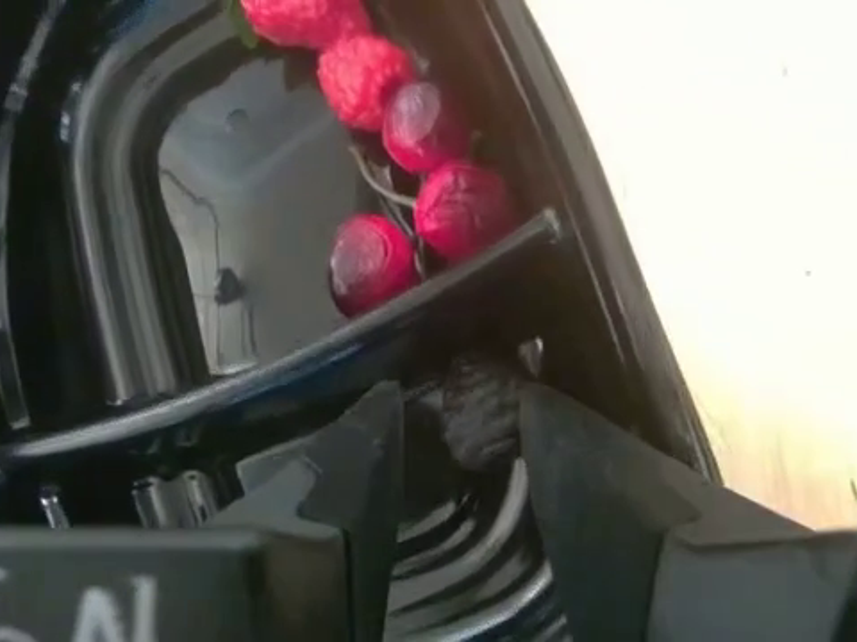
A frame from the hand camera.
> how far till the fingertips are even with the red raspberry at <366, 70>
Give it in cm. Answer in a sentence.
Measured along the approach axis, the fingertips are short of the red raspberry at <366, 70> by 5.5cm.
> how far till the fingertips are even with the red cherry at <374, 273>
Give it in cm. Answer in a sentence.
Measured along the approach axis, the fingertips are short of the red cherry at <374, 273> by 3.3cm.
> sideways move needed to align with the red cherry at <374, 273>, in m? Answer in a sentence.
The left/right displacement of the red cherry at <374, 273> relative to the tool tip is 0.020m left.
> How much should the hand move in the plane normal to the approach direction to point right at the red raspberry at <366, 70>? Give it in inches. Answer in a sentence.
The alignment correction needed for the red raspberry at <366, 70> in the gripper's frame is 0.9in left and 2.5in up.
